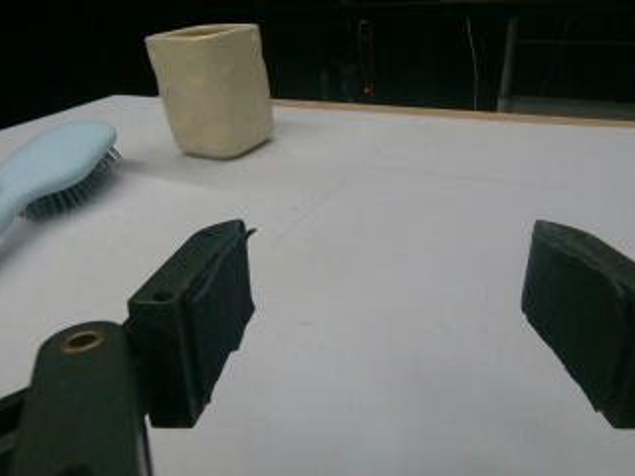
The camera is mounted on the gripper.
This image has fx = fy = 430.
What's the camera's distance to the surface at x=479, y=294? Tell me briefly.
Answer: Estimated at 211 mm.
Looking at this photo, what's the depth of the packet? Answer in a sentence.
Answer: I don't see any packet in this image.
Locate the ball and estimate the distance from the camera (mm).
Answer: I don't see any ball in this image.
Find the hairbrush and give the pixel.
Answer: x=22, y=189
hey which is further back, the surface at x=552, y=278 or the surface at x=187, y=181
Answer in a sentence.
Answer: The surface at x=187, y=181 is more distant.
